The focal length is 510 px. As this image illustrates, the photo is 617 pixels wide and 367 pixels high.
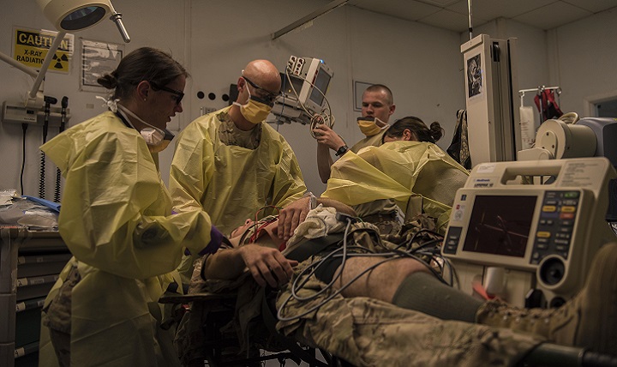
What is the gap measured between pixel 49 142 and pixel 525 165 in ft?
4.68

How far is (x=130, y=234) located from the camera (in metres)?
1.47

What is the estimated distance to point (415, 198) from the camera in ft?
7.09

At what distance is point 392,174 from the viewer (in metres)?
2.20

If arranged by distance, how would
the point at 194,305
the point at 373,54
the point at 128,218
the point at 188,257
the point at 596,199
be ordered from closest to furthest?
the point at 596,199, the point at 128,218, the point at 194,305, the point at 188,257, the point at 373,54

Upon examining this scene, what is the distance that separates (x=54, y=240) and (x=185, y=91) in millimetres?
1742

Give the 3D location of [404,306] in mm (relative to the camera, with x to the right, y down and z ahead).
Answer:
(215, 274, 1140)

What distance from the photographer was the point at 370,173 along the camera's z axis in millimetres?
2129

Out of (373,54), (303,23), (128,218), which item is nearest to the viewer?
(128,218)

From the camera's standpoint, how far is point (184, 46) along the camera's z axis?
3717mm

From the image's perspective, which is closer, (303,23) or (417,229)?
(417,229)

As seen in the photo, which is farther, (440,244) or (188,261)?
(188,261)

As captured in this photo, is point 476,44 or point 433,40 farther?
point 433,40

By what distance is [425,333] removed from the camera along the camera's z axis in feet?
3.13

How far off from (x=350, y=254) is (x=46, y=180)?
2.51 metres

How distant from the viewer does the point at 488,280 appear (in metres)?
1.12

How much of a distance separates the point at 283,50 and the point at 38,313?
107 inches

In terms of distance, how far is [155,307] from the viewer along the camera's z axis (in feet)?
5.83

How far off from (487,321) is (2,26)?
3.33 metres

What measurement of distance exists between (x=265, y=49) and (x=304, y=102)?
1.02 meters

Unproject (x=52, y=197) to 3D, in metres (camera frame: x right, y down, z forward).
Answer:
(-1.61, 0.09, 3.22)

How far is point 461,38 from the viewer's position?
5355 mm

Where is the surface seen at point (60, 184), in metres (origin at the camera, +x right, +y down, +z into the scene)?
(-1.57, 0.01, 3.23)
